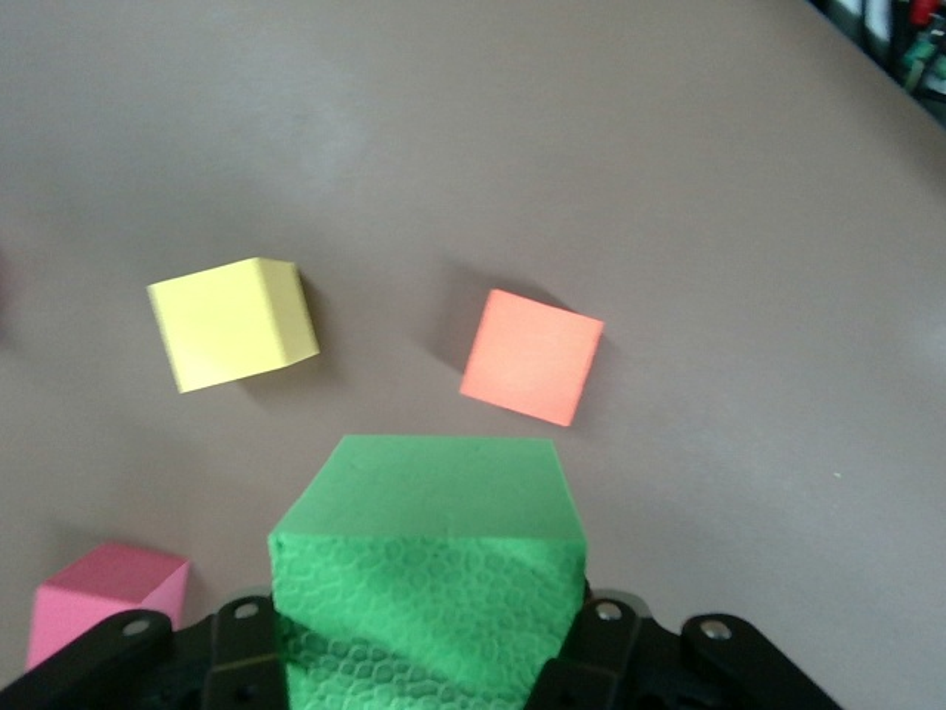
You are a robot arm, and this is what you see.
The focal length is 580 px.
The actual length of the yellow foam cube at 234,321 is close to 0.084 m.
For the orange block at 534,348, the width is 0.063 m.
The span of the yellow foam cube at 234,321 from edge to edge is 0.059 m.
The camera sees the green block at 429,555 at a depth of 0.107 m.
The z-distance from the camera to the orange block at 534,348 is 0.309 m.
